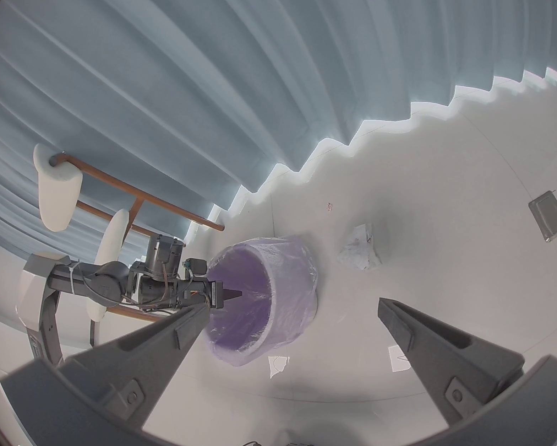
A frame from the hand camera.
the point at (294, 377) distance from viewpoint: 43.1 cm
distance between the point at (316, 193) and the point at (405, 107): 43.1 cm
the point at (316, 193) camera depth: 63.6 cm
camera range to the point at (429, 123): 46.1 cm
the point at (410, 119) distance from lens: 50.8 cm
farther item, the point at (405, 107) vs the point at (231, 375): The point at (231, 375)
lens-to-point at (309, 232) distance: 59.1 cm
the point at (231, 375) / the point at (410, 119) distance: 113.3 cm
